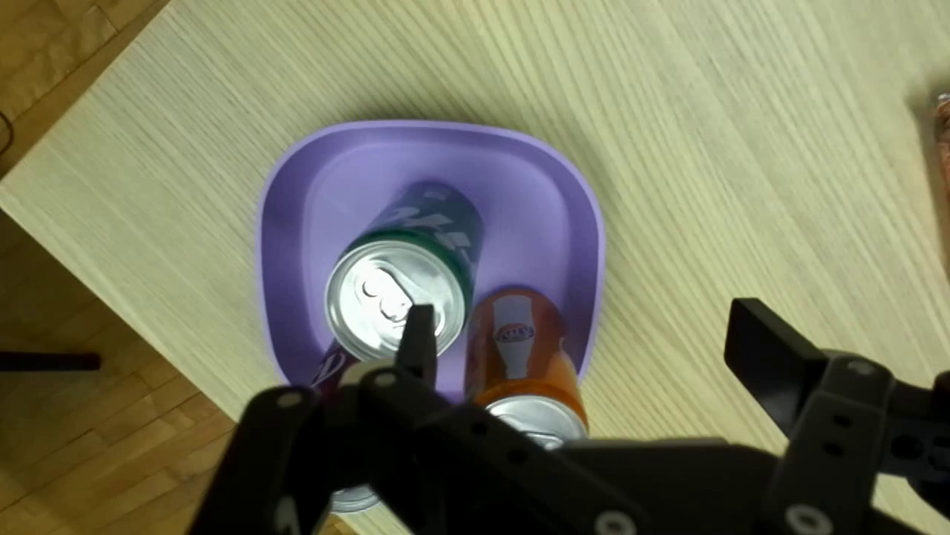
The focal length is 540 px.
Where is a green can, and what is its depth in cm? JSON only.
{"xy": [407, 266], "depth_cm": 19.8}
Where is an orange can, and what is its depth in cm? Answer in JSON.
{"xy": [519, 366], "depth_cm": 23.9}
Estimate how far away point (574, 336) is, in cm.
31.2
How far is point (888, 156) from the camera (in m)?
0.29
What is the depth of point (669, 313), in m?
0.32
